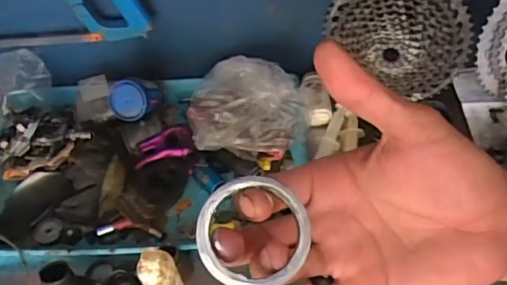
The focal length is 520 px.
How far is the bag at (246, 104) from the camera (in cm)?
71.7
